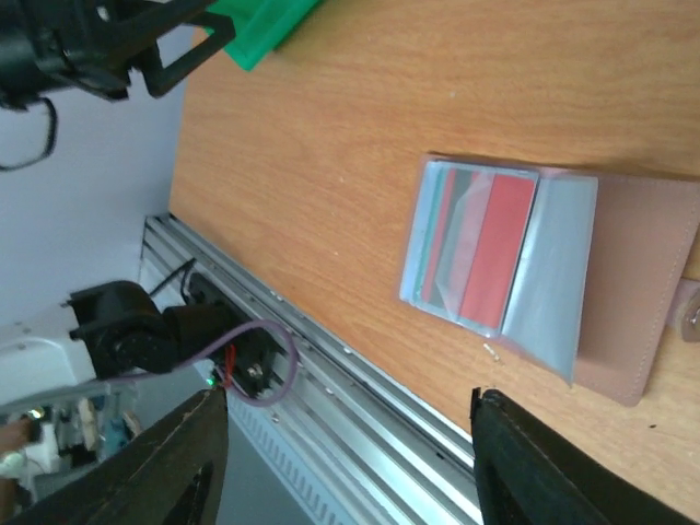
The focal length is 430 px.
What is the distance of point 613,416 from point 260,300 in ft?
1.094

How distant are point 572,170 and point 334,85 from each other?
216mm

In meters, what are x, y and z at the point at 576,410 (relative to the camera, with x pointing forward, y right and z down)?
(0.222, 0.120, 0.079)

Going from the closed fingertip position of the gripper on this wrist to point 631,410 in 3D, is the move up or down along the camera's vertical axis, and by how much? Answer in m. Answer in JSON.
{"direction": "down", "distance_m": 0.039}

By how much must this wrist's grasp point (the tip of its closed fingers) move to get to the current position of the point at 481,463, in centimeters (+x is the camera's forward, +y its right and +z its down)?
(-0.8, 2.7, 0.8)

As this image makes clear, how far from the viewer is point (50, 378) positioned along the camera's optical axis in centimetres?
36.4

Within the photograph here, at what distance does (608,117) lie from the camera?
0.690 feet

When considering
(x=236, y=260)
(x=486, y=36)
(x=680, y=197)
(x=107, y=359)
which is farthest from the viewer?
(x=236, y=260)

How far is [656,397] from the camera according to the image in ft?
0.643

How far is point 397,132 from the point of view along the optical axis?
0.311 metres

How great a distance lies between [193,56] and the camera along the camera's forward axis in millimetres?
309

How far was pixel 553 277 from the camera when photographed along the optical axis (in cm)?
21.3

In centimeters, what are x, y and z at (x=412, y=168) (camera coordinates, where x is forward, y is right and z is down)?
(30.1, 4.6, -6.3)

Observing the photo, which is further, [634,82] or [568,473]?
[634,82]

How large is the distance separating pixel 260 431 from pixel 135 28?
0.369m

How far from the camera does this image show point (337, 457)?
0.359 metres

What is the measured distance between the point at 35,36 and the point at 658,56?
12.03 inches

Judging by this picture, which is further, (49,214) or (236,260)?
(49,214)

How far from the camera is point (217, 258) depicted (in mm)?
529

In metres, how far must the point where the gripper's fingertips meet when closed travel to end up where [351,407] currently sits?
0.268

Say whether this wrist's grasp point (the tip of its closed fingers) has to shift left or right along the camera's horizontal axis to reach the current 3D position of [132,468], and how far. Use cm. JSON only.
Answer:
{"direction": "left", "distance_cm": 3.0}

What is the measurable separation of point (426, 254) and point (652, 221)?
0.120 m

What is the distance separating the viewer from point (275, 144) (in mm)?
428

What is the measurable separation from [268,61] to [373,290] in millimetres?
268

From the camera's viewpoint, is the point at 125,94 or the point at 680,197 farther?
the point at 125,94

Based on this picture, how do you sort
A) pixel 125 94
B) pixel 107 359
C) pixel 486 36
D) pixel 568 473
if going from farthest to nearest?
1. pixel 107 359
2. pixel 125 94
3. pixel 486 36
4. pixel 568 473

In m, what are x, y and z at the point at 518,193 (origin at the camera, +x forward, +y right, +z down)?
(0.231, 0.093, -0.036)
